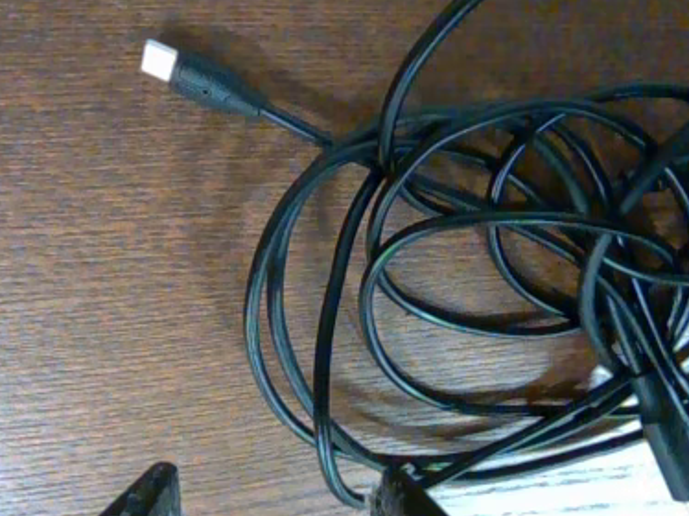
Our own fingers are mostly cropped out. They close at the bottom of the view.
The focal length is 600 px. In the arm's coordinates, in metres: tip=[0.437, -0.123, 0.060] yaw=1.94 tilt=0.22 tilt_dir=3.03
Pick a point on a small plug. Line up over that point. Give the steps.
Small plug: at (188, 72)
Going straight down, the gripper lands at: (261, 353)
Gap right in the image ≈ -0.016 m
Gap up in the image ≈ 0.069 m
Image right, in the arm's axes = (cos(yaw), sin(yaw)) = (cos(1.94), sin(1.94)) = (-0.361, 0.933)
Image up, in the arm's axes = (-sin(yaw), cos(yaw)) = (-0.933, -0.361)
Move = gap right * image right + gap up * image up = -0.016 * (-0.361, 0.933) + 0.069 * (-0.933, -0.361) = (-0.059, -0.040) m
New position = tip + move = (0.437, -0.123) + (-0.059, -0.040) = (0.378, -0.163) m
Length of the move = sqrt((-0.059)^2 + (-0.040)^2) = 0.071 m
Already lined up (within 0.02 m)? 0.071 >= 0.02, so no
